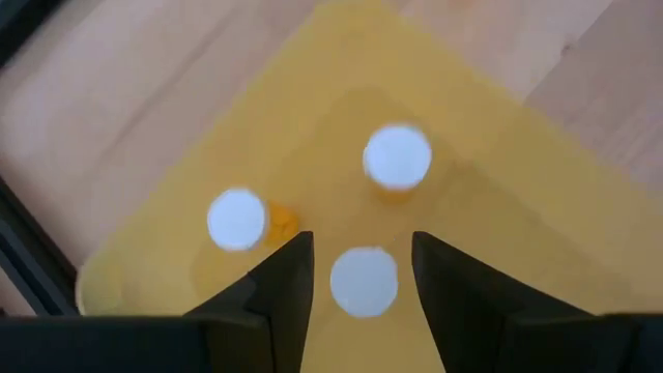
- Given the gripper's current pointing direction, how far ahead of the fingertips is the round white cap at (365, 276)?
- Around 13 mm.
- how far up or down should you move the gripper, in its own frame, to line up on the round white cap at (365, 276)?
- 19 mm down.
